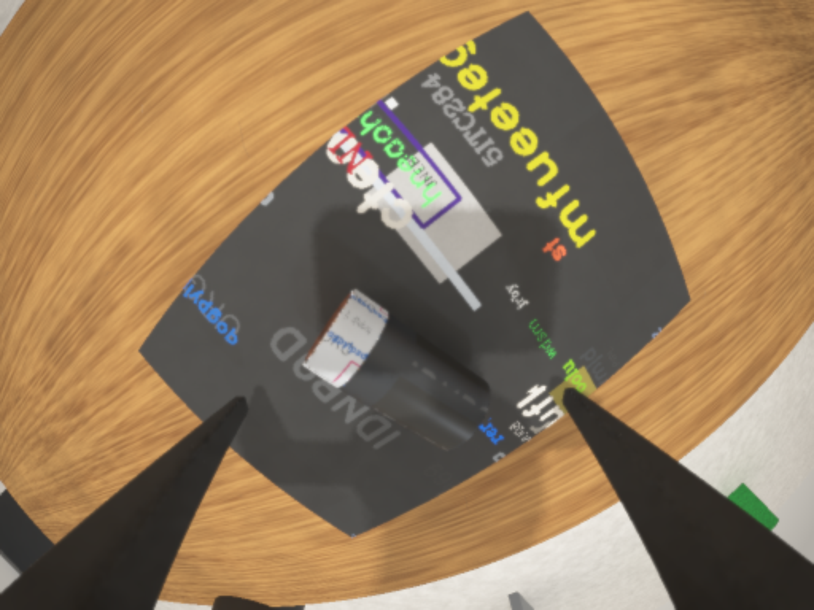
Please give the horizontal and the vertical move that line up the jaws with the battery located at (399, 374). In inches, please. left: 0.1, up: 0.7
Nearest to the fingers out of point (519, 193) and the book located at (452, 248)? book located at (452, 248)
Is point (239, 213) to the gripper's left or to its right? left
Check the wrist cam and decide if the hand goes up or down to aim at point (239, 213). up
